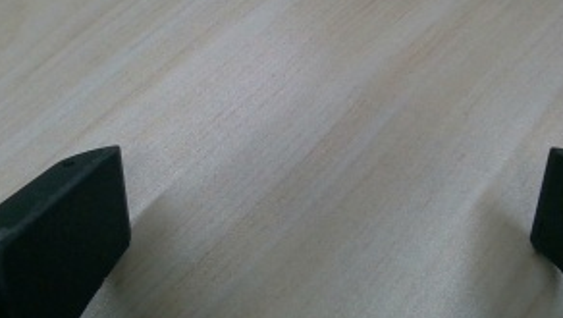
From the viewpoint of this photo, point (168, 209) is 10cm away.
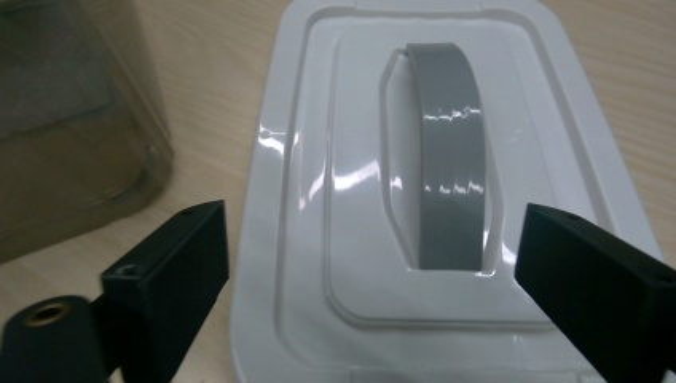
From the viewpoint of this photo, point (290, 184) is 17cm away.
